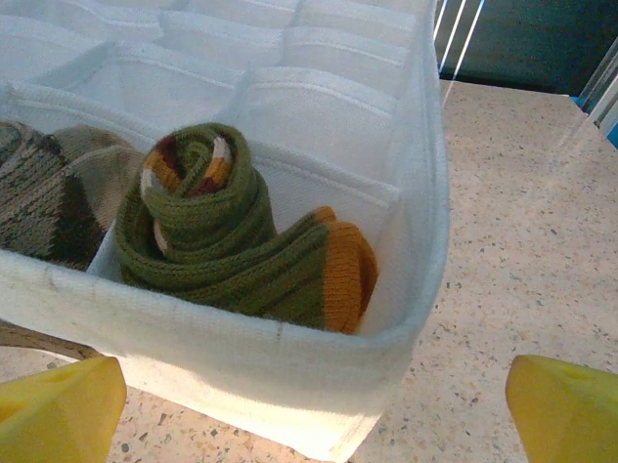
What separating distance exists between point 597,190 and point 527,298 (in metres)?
0.150

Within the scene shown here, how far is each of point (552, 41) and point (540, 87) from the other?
5.0cm

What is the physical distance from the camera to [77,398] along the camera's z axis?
0.252 ft

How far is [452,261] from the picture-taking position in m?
0.229

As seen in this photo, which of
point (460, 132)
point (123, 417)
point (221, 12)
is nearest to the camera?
point (123, 417)

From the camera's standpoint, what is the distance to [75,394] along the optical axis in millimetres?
76

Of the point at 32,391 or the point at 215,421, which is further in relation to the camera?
the point at 215,421

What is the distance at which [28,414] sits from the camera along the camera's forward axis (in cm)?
6.5

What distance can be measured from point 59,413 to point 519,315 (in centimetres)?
21.1

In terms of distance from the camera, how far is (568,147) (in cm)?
34.2

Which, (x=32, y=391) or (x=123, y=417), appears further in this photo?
(x=123, y=417)

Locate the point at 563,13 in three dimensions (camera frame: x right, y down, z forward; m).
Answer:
(0.258, -0.222, 0.387)

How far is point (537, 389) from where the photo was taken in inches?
3.21

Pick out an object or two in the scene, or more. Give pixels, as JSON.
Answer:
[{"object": "rolled olive green sock", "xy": [240, 241]}, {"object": "white box", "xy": [240, 349]}]

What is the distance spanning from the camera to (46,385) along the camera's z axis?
75mm

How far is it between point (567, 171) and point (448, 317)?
20.5cm

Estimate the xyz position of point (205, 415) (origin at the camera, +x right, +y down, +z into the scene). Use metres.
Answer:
(-0.042, 0.075, 0.154)

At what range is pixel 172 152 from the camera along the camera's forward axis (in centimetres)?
11.0
